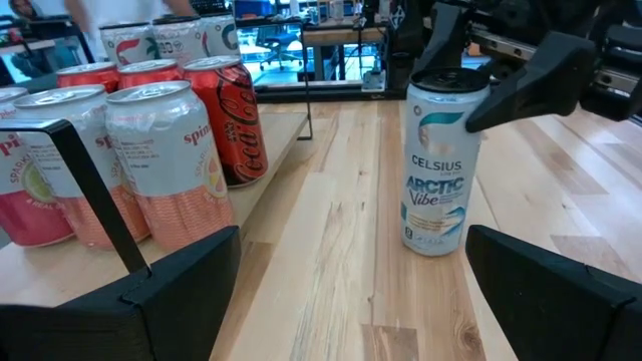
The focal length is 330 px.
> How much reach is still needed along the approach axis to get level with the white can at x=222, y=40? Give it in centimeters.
33.2
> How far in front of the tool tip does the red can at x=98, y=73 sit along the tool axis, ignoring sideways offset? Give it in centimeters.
22.1
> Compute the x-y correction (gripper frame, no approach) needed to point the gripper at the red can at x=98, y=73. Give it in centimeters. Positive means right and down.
(-22.2, -5.1)
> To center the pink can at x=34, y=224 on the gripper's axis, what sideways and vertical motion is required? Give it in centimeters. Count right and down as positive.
(-24.7, 6.4)
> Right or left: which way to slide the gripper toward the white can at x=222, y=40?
left
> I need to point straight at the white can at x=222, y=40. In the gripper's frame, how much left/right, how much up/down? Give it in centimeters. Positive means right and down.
(-13.5, -8.7)
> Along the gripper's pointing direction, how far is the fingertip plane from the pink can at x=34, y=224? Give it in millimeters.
138
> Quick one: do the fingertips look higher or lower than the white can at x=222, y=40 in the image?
lower
